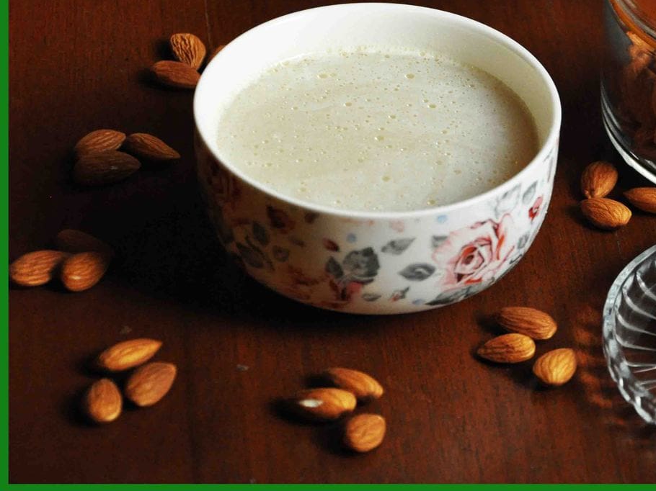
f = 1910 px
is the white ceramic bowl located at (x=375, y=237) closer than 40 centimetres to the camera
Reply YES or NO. NO
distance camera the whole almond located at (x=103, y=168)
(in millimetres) Roughly 642 millimetres
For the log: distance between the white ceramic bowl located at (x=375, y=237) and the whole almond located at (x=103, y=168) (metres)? Roughly 0.132 metres
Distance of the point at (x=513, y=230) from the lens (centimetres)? Roughly 57.8 centimetres
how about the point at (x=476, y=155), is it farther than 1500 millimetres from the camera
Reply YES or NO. NO
